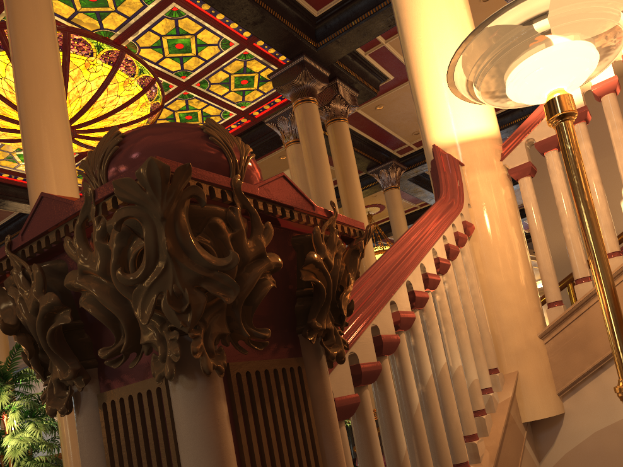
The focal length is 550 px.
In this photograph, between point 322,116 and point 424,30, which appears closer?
point 424,30

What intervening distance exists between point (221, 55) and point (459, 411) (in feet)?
24.7

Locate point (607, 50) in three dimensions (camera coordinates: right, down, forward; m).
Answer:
(0.84, -0.52, 1.61)

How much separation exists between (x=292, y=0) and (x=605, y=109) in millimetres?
6031

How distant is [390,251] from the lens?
1670 mm

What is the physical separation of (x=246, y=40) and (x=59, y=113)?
157 inches

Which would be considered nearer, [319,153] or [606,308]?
[606,308]

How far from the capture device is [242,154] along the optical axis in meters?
0.93

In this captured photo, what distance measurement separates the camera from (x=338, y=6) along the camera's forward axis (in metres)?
7.82

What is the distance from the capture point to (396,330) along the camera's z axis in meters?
1.49

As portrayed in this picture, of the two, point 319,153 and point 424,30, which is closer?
point 424,30

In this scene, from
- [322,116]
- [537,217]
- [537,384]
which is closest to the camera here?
[537,384]

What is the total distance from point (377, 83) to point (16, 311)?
9.16 meters

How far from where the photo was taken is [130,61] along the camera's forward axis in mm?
7963

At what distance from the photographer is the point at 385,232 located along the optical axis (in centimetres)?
1721

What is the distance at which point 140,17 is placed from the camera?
7453mm

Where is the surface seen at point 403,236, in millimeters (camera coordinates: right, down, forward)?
(298, 8, 1787)

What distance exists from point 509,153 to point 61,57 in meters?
6.61

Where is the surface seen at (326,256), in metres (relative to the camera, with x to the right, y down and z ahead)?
(0.03, 0.04, 0.90)

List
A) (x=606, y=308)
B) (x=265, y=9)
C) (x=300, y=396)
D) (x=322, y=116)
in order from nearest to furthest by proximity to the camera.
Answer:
(x=300, y=396), (x=606, y=308), (x=265, y=9), (x=322, y=116)

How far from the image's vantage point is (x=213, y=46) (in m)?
8.16

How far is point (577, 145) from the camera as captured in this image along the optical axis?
1.56 meters

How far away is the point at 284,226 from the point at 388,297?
631 millimetres
